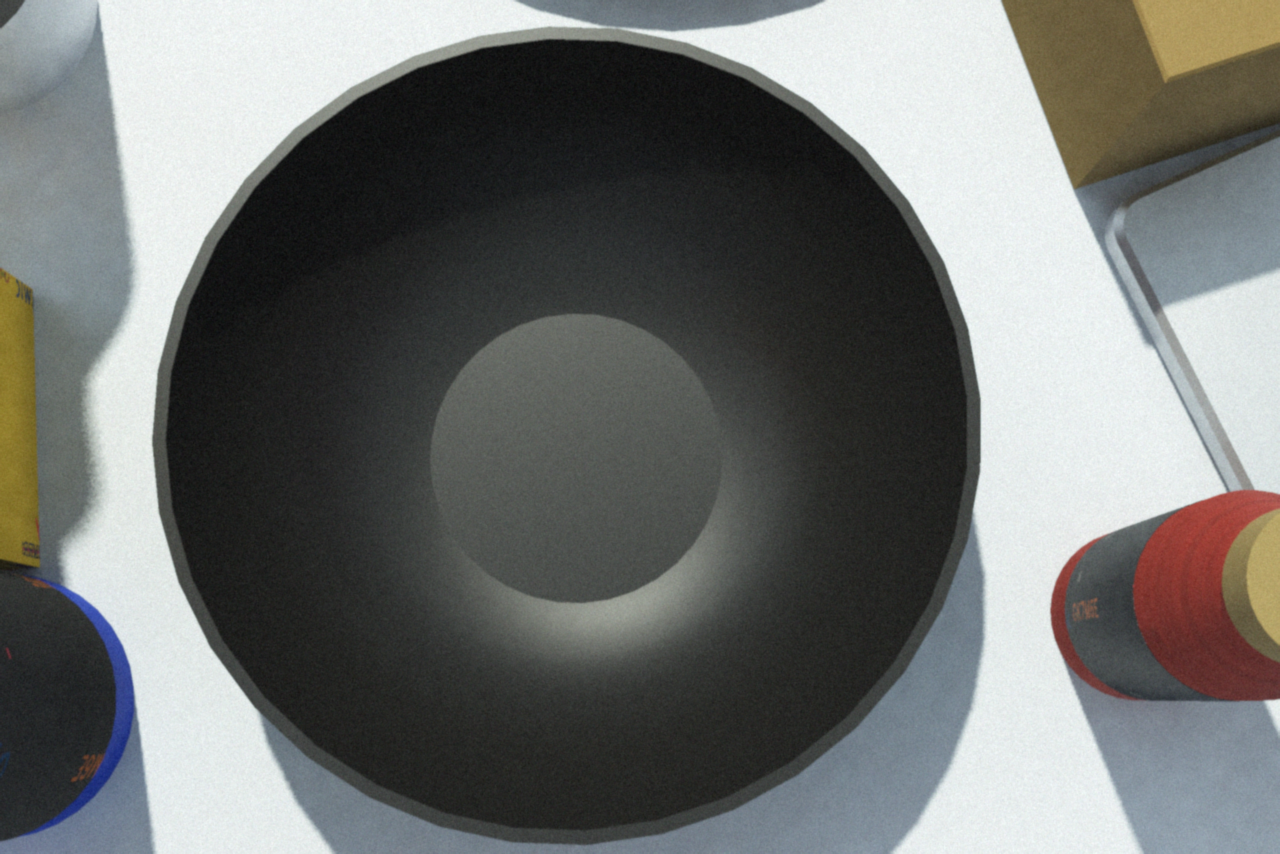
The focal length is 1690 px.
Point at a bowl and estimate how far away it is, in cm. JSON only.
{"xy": [567, 435], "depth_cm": 42.5}
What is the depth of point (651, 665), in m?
0.409
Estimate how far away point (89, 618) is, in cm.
40.8
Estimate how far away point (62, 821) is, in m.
0.414
